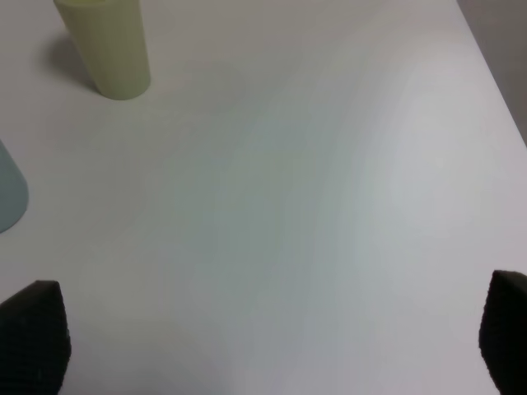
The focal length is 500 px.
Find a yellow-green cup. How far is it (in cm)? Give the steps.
Pixel: (108, 45)
Endpoints: (78, 51), (145, 41)
Apparent size = √((145 − 78)² + (51 − 41)²) = 68 px
Real size ≈ 5.7 cm
Distance from the camera = focal length × real size / apparent size = 500 × 5.7 / 68 = 41.9 cm
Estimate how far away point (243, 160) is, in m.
0.45
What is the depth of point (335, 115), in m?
0.50
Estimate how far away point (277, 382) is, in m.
0.34
